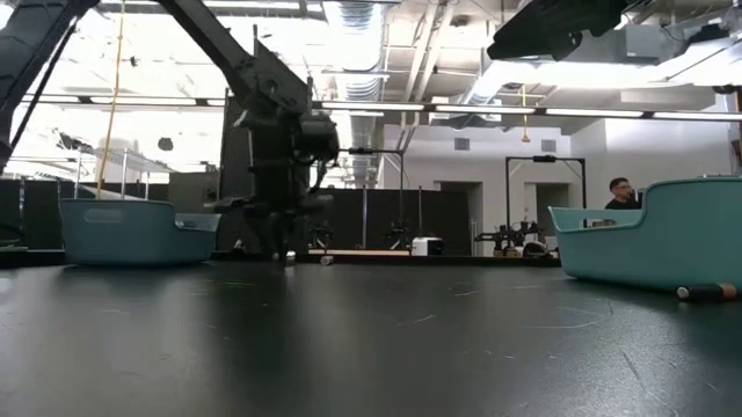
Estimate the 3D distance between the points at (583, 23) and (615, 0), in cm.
2.8
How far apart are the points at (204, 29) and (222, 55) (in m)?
0.038
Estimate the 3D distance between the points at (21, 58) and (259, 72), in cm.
25.4
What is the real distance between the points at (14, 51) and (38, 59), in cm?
2.3
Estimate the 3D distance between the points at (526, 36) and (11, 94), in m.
0.517
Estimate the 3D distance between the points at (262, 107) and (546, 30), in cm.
37.7
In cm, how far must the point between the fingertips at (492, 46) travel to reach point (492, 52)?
1.5
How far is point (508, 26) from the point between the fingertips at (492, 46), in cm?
2.5
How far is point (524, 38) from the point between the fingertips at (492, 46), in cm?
3.2
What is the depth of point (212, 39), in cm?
51.4
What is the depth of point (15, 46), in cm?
40.4
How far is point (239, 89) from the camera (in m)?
0.541
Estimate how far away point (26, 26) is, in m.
0.410
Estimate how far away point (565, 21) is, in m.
0.290
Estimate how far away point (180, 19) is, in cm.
50.3
